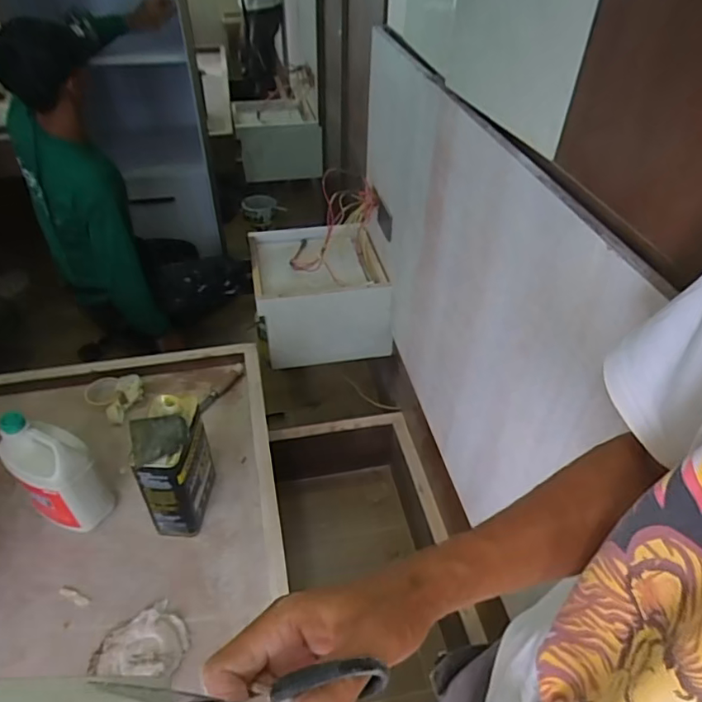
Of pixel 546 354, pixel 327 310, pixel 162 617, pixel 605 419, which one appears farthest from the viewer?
pixel 327 310

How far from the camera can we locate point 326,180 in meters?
1.58

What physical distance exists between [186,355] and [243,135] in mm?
1259

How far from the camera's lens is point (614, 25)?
22.60 inches

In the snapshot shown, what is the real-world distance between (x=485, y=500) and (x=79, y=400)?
100.9 centimetres

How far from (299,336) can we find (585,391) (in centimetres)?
97.7

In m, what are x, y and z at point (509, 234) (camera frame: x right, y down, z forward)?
(0.233, -0.171, 0.781)

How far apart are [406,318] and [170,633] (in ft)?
2.56

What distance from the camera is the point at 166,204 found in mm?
2097

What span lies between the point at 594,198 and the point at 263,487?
0.83 metres

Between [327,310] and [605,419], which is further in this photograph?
[327,310]

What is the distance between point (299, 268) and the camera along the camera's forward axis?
147.3cm

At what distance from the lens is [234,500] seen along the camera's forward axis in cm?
114.5

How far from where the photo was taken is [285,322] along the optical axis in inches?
57.45

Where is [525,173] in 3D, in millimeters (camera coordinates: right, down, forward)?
(234, -239, 711)

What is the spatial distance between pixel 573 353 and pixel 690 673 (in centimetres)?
46.2

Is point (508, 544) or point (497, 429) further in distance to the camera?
point (497, 429)

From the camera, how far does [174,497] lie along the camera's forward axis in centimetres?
97.2

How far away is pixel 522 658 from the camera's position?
0.46 meters

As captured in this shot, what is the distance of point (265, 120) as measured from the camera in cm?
240.5

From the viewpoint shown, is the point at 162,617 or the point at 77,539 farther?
the point at 77,539

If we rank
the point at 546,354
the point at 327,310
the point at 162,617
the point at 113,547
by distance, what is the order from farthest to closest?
the point at 327,310, the point at 113,547, the point at 162,617, the point at 546,354

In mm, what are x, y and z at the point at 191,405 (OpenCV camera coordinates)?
(-304, 104, 1008)
